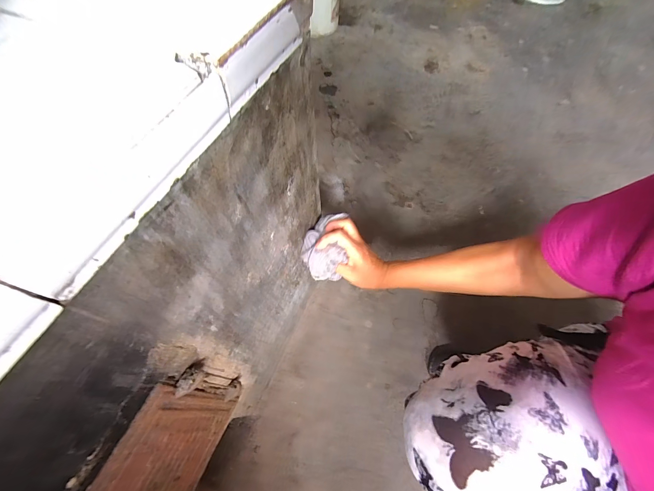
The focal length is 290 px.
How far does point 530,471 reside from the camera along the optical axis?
0.234m

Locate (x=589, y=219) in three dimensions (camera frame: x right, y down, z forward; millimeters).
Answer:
(237, -24, 259)

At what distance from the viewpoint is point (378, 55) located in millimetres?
1206

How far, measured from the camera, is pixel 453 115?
3.298 ft

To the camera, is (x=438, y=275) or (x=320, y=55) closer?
(x=438, y=275)

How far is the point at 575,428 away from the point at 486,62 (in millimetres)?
1309

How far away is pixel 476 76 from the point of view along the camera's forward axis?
1094mm

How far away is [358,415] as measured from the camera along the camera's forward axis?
0.585 metres

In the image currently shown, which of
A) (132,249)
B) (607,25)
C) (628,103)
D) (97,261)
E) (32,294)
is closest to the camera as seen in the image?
(32,294)

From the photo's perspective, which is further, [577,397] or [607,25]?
[607,25]

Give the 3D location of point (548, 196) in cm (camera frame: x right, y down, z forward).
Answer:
(64.1, -14.2, 82.8)

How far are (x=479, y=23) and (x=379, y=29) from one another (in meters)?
0.442

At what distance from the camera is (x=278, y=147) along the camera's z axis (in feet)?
0.992

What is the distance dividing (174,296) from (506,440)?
297 mm

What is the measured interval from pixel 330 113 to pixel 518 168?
0.646m

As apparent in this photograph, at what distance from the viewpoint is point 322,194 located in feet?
2.776

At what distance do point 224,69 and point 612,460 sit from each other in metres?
0.464

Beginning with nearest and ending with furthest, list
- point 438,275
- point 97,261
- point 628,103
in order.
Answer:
point 97,261
point 438,275
point 628,103

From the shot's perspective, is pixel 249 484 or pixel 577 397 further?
pixel 249 484

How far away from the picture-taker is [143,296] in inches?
7.70

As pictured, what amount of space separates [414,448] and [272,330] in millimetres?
295

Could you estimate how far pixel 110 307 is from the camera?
174 mm

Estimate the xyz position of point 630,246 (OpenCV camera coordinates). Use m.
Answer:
(0.240, 0.001, 0.227)
